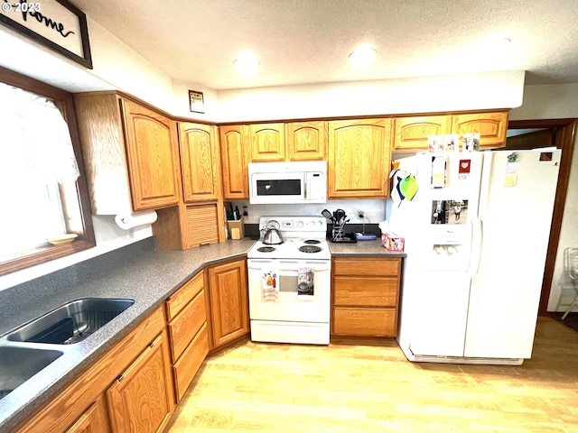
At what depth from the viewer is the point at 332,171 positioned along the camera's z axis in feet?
7.20

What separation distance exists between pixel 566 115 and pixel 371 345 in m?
2.85

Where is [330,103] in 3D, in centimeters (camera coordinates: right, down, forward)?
(39, -104, 214)

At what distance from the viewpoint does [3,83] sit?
1.16 metres

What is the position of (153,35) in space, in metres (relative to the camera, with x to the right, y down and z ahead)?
(-0.81, -1.09, 1.40)

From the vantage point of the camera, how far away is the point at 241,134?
2213 millimetres

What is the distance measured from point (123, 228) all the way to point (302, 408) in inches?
68.7

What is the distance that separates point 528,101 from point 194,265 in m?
3.38

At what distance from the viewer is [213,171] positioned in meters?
2.21

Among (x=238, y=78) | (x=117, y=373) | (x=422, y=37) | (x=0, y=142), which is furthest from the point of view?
(x=238, y=78)

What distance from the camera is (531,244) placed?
166 cm

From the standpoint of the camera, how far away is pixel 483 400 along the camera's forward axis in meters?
1.57

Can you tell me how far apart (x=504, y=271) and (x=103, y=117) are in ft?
9.64

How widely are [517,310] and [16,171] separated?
337 centimetres

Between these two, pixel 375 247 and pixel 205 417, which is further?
pixel 375 247

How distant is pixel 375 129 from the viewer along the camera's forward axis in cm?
211

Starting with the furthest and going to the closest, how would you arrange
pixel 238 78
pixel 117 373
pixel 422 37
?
pixel 238 78, pixel 422 37, pixel 117 373

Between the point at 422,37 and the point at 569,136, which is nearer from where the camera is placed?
the point at 422,37

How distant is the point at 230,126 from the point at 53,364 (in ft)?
6.50

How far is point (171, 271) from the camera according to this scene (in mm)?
1617

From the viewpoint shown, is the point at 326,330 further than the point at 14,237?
Yes

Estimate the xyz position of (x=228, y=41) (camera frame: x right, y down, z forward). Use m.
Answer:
(-0.39, -1.10, 1.48)

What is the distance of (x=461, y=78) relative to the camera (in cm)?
199
